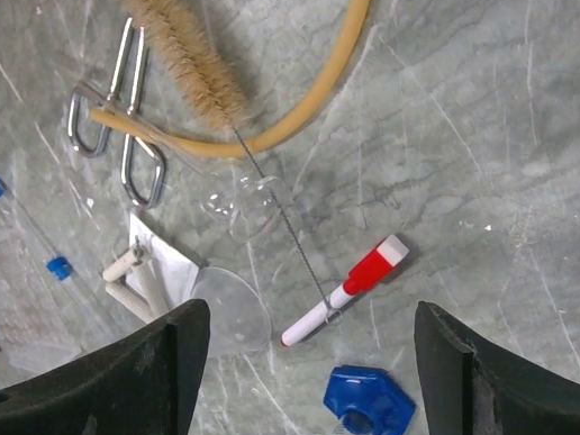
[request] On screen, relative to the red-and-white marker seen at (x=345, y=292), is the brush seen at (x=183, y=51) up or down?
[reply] Up
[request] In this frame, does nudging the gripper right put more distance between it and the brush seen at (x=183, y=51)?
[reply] Yes
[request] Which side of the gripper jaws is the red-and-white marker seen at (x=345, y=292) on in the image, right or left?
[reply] Right
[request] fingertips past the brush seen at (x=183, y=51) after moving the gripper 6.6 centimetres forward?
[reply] No
